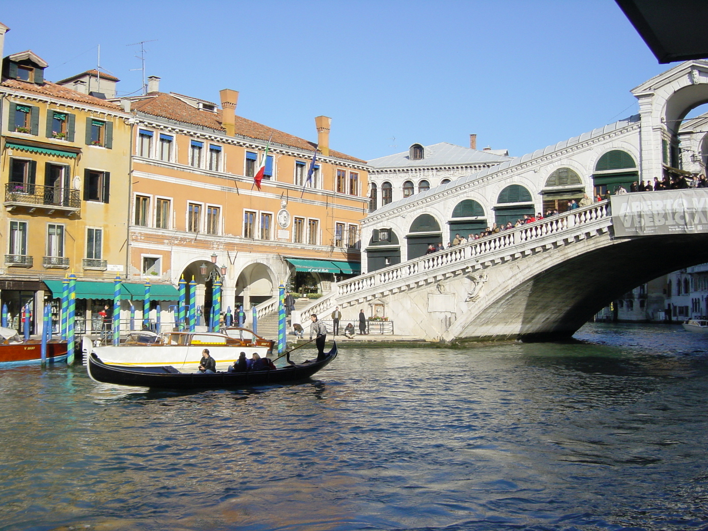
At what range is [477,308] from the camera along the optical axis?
26.9 metres

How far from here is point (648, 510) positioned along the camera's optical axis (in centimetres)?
810

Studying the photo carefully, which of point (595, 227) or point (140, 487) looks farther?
point (595, 227)

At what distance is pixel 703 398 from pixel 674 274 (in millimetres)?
50847

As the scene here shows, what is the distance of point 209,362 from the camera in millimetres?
17234

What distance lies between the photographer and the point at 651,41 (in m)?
3.13

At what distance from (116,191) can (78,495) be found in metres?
22.2

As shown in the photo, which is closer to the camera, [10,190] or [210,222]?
[10,190]

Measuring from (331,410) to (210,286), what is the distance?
67.7 ft

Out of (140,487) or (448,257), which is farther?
(448,257)

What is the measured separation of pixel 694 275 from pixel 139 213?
46.4 m

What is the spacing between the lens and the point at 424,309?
90.7ft

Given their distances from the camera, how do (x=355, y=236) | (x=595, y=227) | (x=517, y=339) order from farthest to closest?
(x=355, y=236) > (x=517, y=339) > (x=595, y=227)

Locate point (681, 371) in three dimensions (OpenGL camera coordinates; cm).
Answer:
(1002, -323, -2170)

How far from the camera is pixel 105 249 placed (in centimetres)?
2872

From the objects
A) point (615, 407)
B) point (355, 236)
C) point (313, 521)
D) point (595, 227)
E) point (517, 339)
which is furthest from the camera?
point (355, 236)

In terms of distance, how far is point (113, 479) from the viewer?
9461 millimetres

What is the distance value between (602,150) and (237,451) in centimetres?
2206

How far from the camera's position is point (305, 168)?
36188 mm

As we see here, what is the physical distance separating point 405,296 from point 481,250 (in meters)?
3.55

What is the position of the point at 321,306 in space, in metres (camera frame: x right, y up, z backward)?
(-1.35, -1.68, -29.06)

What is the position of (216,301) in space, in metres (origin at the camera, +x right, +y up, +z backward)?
(-5.40, -1.40, -27.77)

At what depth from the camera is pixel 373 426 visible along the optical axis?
12.9 metres
